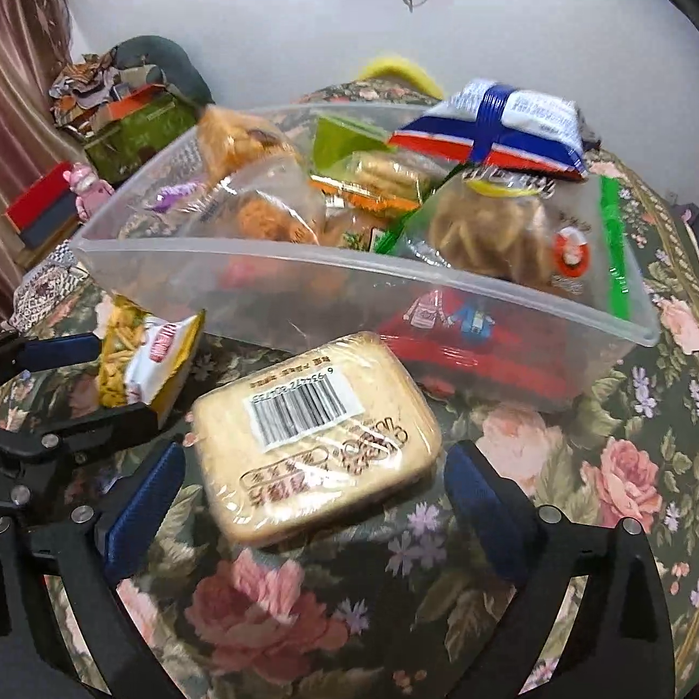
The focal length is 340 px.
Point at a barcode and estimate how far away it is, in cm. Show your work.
Pixel: (304, 411)
Opposite edges: (252, 427), (350, 388)
Size in pixels = sqrt((350 - 252)^2 + (427 - 388)^2) = 105 px
Real size ≈ 3.0 cm
Depth = focal length * real size / size in pixels = 340 * 3.0 / 105 = 9.7 cm
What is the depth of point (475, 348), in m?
0.093
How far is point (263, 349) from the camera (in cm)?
14.5
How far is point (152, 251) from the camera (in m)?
0.103
